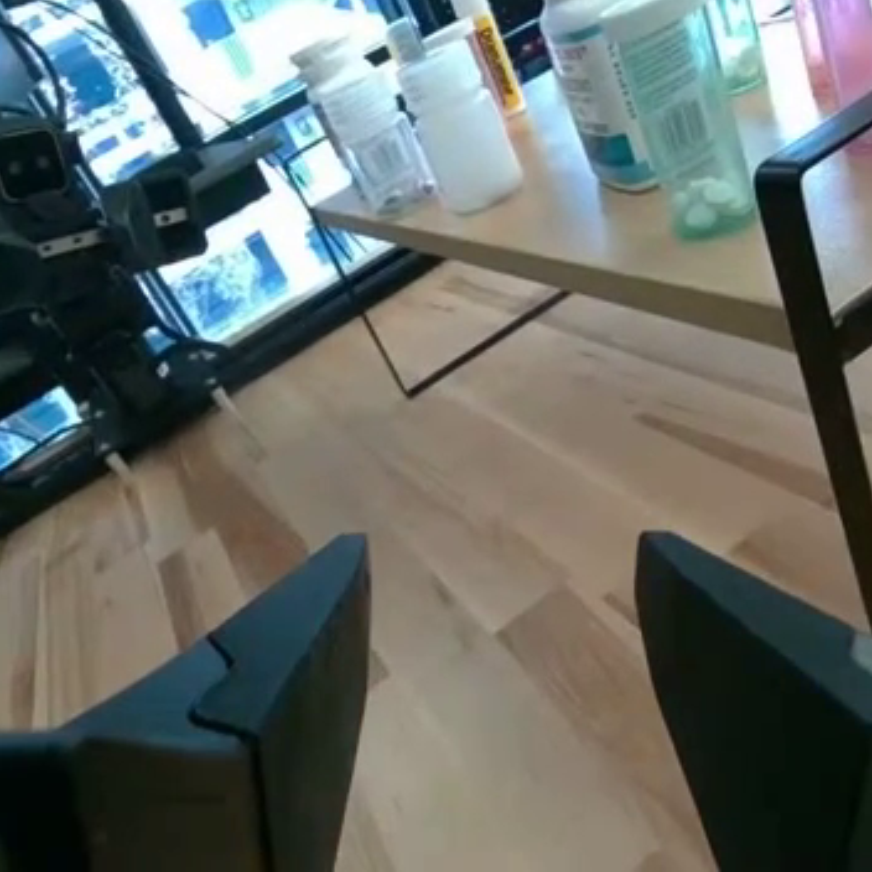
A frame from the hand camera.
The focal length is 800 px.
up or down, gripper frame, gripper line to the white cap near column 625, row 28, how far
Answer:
8.4cm up
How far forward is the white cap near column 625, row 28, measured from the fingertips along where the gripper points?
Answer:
about 17.2cm
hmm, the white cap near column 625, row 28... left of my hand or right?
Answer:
right
